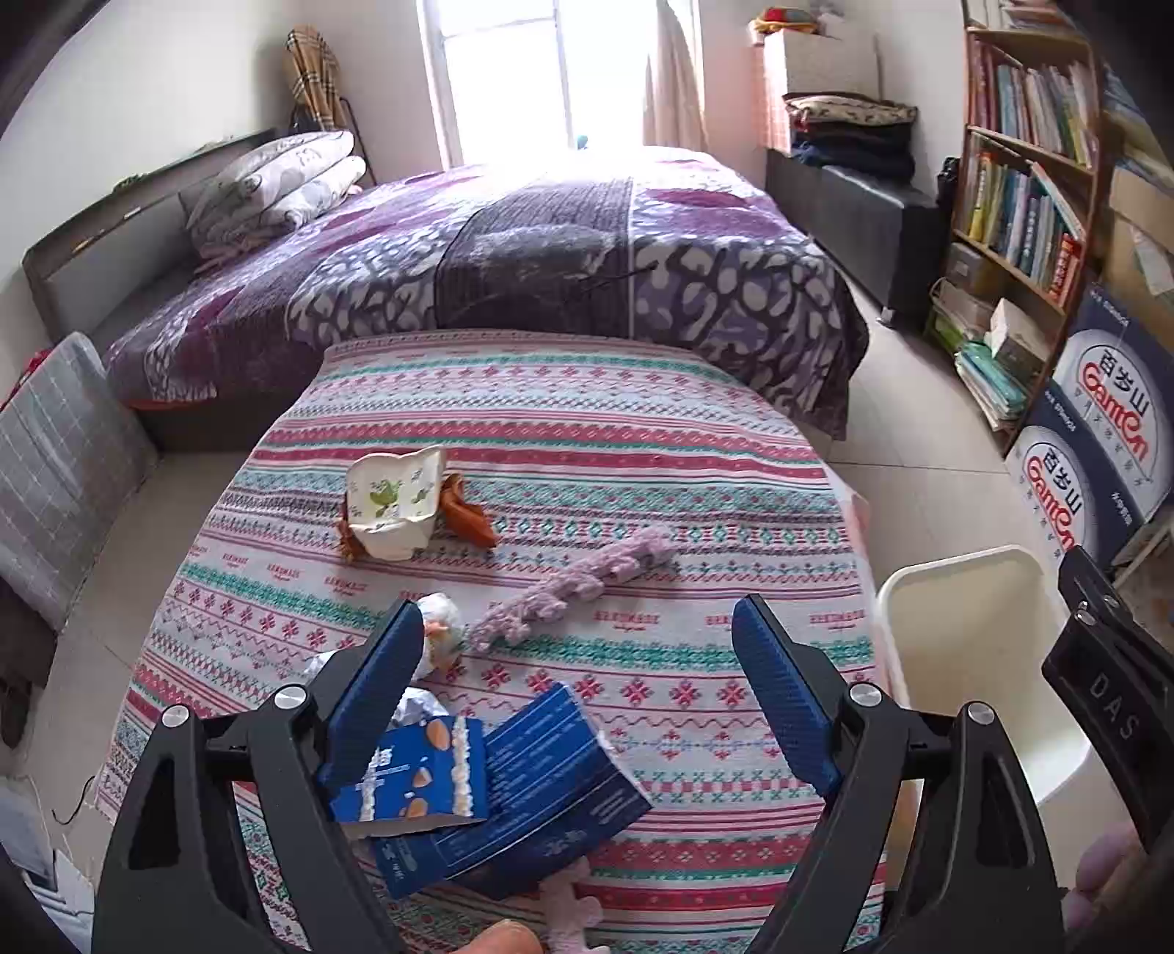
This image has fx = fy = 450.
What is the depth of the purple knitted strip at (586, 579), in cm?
29.5
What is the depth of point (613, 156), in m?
1.214
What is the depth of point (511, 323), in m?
0.553
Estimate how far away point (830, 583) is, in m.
0.273
